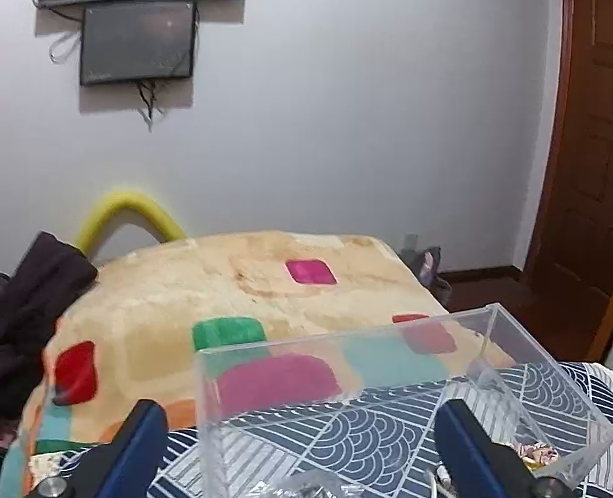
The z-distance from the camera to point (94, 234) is 1.38 m.
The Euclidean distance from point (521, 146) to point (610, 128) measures 0.56 m.
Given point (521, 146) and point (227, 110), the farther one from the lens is point (521, 146).
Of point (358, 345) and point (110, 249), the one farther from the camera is point (110, 249).
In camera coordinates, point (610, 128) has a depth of 1.57 m.
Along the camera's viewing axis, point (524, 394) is 0.28 m out.
